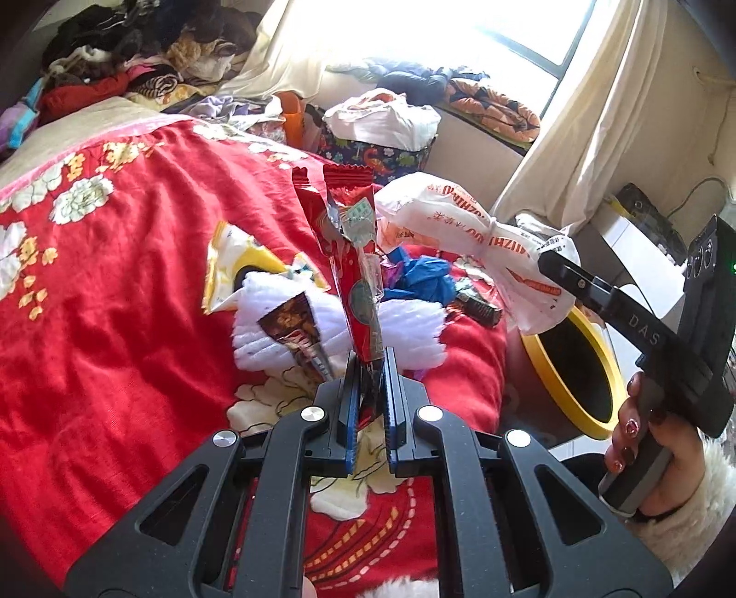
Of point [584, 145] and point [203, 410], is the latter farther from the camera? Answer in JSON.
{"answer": false}

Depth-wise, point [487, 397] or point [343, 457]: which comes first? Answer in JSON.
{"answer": "point [343, 457]"}

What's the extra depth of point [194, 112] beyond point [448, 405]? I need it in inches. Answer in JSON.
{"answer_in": 28.1}

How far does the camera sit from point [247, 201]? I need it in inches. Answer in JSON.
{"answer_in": 11.3}

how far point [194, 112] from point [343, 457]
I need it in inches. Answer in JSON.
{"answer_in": 57.6}

